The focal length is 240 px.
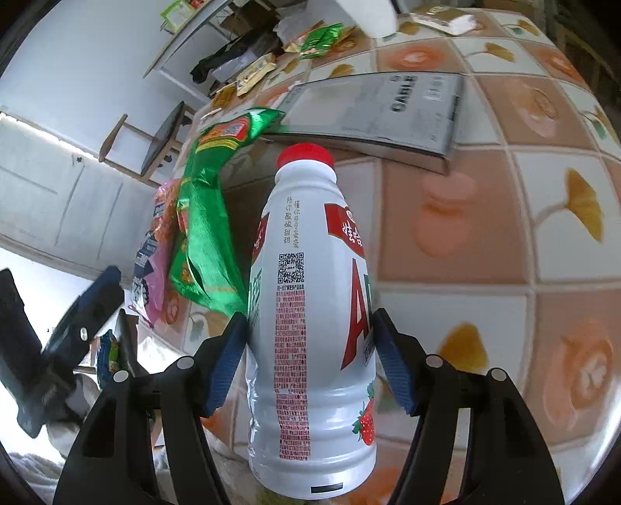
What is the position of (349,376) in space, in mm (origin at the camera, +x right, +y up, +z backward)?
(17, -48, -87)

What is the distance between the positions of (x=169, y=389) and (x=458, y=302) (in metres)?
0.140

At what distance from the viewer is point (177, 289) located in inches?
10.15

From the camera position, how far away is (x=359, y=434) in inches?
3.13

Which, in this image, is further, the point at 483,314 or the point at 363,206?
the point at 363,206

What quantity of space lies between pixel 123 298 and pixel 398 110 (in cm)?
22.0

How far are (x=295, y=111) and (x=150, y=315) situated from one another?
0.291 meters

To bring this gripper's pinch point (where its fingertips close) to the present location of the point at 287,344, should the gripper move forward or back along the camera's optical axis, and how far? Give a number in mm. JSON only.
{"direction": "back", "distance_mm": 40}

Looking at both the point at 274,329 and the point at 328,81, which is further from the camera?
the point at 328,81

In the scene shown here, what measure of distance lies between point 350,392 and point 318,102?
221 millimetres

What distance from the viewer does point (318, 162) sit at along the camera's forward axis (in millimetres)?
140

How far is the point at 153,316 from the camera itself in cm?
25.5

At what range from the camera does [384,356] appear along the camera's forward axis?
3.69 inches

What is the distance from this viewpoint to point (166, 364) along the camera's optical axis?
0.244 meters

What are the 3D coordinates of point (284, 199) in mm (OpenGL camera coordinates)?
(-12, 29, -120)

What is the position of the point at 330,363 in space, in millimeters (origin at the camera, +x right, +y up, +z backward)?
(9, -41, -86)

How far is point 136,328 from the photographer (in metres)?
0.594

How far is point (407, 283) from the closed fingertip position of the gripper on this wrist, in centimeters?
6.1

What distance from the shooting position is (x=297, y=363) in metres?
0.086

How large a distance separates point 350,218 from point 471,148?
109 millimetres

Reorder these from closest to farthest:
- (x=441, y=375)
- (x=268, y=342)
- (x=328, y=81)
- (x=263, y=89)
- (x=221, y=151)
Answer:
(x=441, y=375), (x=268, y=342), (x=221, y=151), (x=328, y=81), (x=263, y=89)

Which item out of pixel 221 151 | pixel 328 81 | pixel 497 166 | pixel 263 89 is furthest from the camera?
pixel 263 89

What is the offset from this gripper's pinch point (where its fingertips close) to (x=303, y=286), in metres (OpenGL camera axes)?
(-0.003, 0.025, 0.031)

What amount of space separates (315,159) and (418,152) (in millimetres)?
64

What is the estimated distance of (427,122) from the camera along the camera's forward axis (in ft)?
0.394

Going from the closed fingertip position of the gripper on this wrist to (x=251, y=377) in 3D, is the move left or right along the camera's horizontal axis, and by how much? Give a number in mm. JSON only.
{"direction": "left", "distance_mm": 25}

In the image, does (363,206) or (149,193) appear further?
(149,193)
